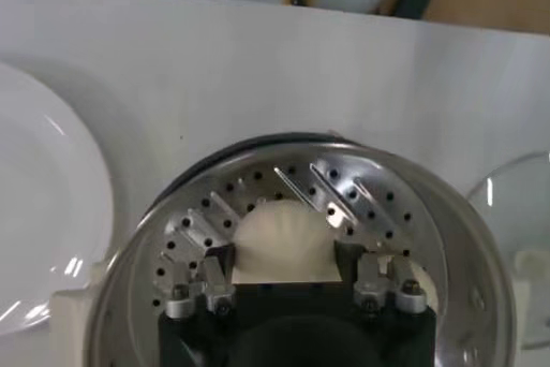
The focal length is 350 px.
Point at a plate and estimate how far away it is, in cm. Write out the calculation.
Position in the image: (8, 219)
Edge pixels: (22, 73), (22, 329)
Size in pixels = 329 - 73 = 256 px
Actual size ≈ 29.7 cm
Depth = focal length * actual size / size in pixels = 350 * 29.7 / 256 = 40.6 cm
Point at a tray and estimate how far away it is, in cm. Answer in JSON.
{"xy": [360, 204], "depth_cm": 30.3}
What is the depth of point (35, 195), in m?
0.406
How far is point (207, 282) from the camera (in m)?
0.161
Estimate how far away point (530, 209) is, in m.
0.484
